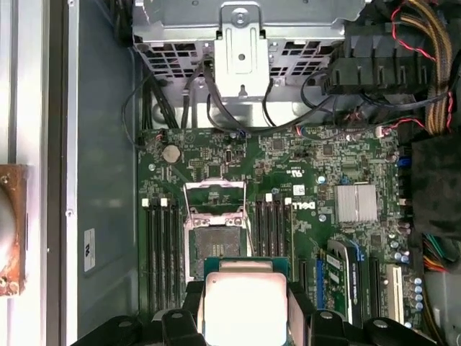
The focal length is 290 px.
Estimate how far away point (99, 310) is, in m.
0.231
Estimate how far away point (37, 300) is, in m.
0.342
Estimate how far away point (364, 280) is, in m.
0.323
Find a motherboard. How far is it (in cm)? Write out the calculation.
Pixel: (312, 201)
Endpoints: (138, 227), (405, 227)
Span in pixels = 405 - 138 = 267 px
Actual span: about 30.4 cm
Depth = focal length * actual span / span in pixels = 290 * 30.4 / 267 = 33.0 cm
